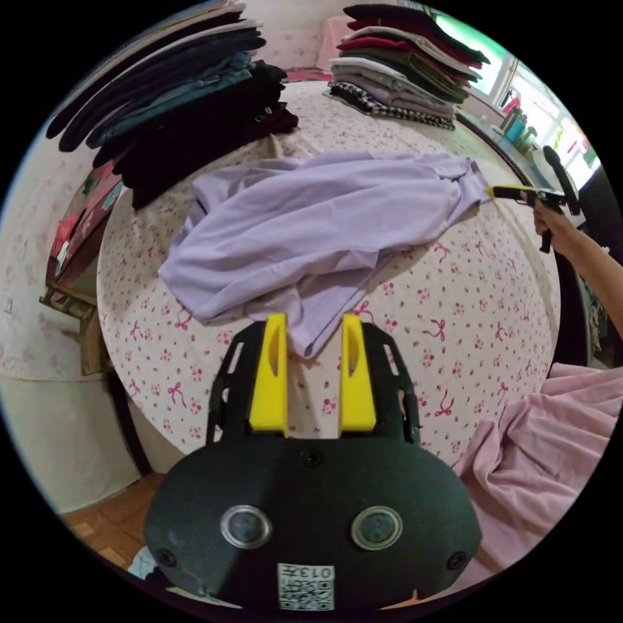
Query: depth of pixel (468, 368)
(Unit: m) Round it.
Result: 0.19 meters, roughly.
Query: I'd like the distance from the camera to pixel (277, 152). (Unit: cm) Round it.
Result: 26 centimeters.
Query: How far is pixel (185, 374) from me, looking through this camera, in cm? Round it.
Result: Somewhere near 19 centimeters.
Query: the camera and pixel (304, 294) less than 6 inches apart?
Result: no
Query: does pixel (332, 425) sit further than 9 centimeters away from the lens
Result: yes
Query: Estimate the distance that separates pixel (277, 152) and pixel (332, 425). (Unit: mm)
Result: roughly 441 millimeters
